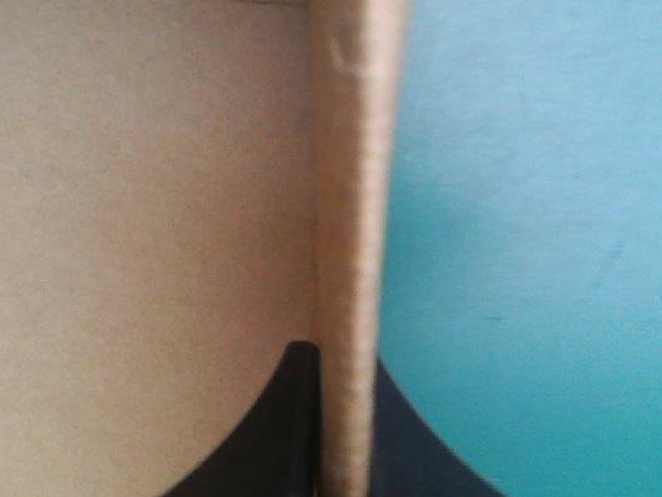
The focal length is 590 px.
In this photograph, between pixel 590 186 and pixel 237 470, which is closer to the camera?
pixel 237 470

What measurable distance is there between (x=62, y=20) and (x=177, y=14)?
0.094 feet

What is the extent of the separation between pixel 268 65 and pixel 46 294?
90mm

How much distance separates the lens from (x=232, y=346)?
0.173 metres

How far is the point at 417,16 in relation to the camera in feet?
0.495

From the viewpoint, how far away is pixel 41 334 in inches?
6.76

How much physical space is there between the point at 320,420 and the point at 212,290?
82 mm

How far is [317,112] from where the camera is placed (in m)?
0.151

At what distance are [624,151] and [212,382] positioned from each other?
0.441ft

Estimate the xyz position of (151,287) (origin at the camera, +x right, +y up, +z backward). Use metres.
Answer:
(-0.051, -0.011, -0.167)

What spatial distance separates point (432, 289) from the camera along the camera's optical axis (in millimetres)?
174

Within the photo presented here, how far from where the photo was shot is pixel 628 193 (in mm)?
166

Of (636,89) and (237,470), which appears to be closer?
(237,470)

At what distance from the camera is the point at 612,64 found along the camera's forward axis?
15.6cm

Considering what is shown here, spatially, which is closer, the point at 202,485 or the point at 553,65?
the point at 202,485

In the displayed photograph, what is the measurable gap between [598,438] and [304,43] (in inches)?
5.88

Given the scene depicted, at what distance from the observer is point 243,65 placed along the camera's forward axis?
0.487ft

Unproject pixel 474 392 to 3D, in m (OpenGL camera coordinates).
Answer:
(0.044, -0.045, -0.184)

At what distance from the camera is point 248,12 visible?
5.69 inches

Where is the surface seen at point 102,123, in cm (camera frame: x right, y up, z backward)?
(-6.0, 3.3, -15.3)

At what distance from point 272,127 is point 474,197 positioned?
60mm
